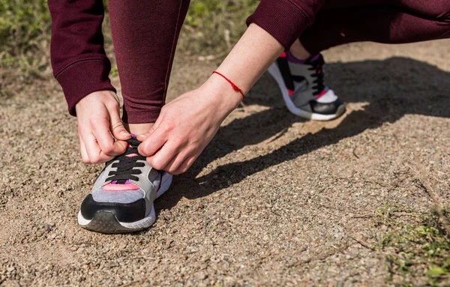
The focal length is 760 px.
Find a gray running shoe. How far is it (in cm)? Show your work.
Position in the image: (124, 194)
Edge pixels: (93, 230), (149, 165)
Span in pixels = √((149 − 93)² + (230 − 165)²) = 86 px
Real span ≈ 12.3 cm
Depth = focal length × real span / span in pixels = 760 × 12.3 / 86 = 108.7 cm
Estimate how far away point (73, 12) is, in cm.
116.2
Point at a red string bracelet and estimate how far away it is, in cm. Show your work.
Position in the image: (232, 84)
Edge pixels: (214, 70), (244, 96)
Span in pixels = √((244 − 214)² + (96 − 70)²) = 40 px
Real span ≈ 5.5 cm
Depth = focal length × real span / span in pixels = 760 × 5.5 / 40 = 104.5 cm
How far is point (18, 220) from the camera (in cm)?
113.7
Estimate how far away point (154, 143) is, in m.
1.059
